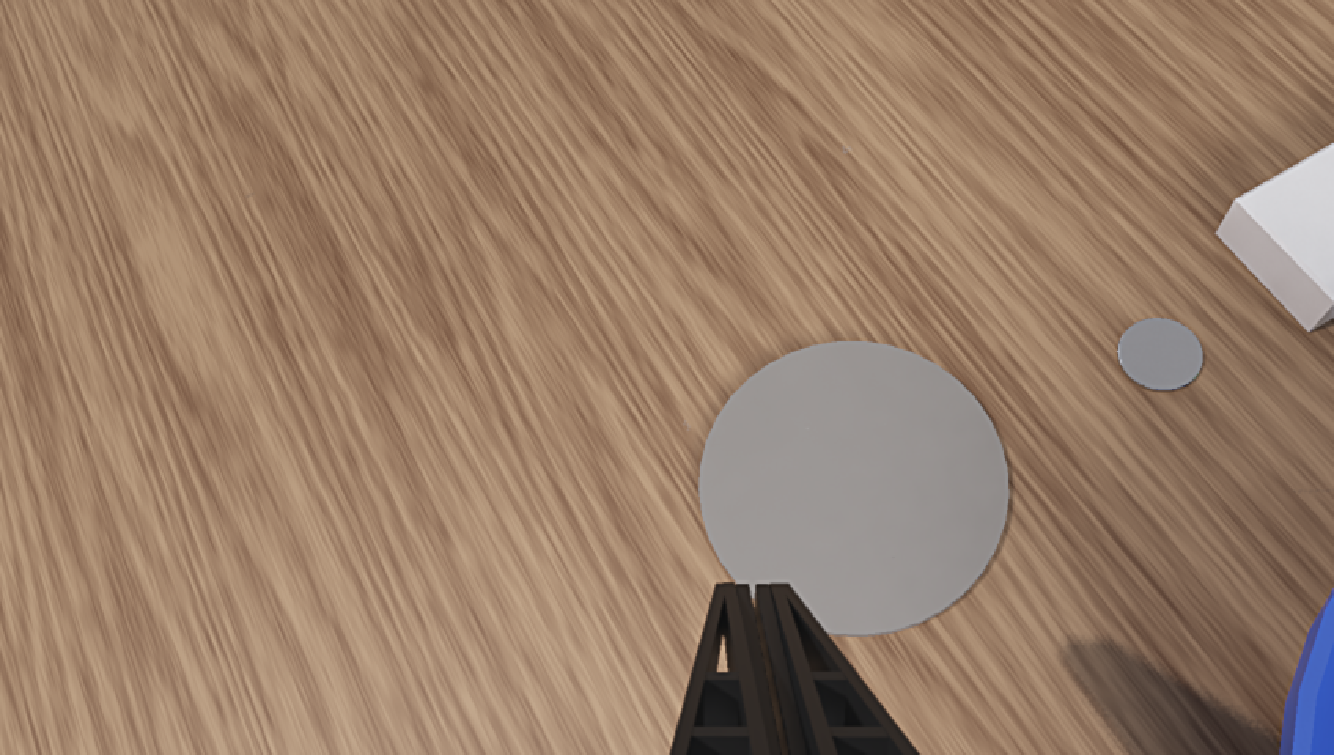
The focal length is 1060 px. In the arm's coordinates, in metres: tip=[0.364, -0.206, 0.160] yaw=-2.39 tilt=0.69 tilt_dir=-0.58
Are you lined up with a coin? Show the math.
Coin: pixel (1160, 354)
Where the gripper would land if lowered vertically: (807, 705)
Offset right in the image ≈ 0.104 m
Offset up in the image ≈ 0.094 m
Image right, in the arm's axes = (cos(yaw), sin(yaw)) = (cos(-2.39), sin(-2.39)) = (-0.731, -0.683)
Image up, in the arm's axes = (-sin(yaw), cos(yaw)) = (0.683, -0.731)
Move = offset right * image right + offset up * image up = 0.104 * (-0.731, -0.683) + 0.094 * (0.683, -0.731) = (-0.012, -0.140) m
Goal = tip + move = (0.364, -0.206) + (-0.012, -0.140) = (0.352, -0.346) m
Length of the move = sqrt((-0.012)^2 + (-0.140)^2) = 0.141 m
Lined up (within 0.02 m)? 0.141 >= 0.02, so no
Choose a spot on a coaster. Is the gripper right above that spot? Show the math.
Coaster: pixel (856, 485)
Where the gripper would land if lowered vertically: (807, 705)
Offset right in the image ≈ 0.017 m
Offset up in the image ≈ 0.059 m
Image right, in the arm's axes = (cos(yaw), sin(yaw)) = (cos(-2.39), sin(-2.39)) = (-0.731, -0.683)
Image up, in the arm's axes = (-sin(yaw), cos(yaw)) = (0.683, -0.731)
Move = offset right * image right + offset up * image up = 0.017 * (-0.731, -0.683) + 0.059 * (0.683, -0.731) = (0.028, -0.055) m
Goal = tip + move = (0.364, -0.206) + (0.028, -0.055) = (0.392, -0.261) m
Length of the move = sqrt(0.028^2 + (-0.055)^2) = 0.062 m
Lined up (within 0.02 m)? 0.062 >= 0.02, so no
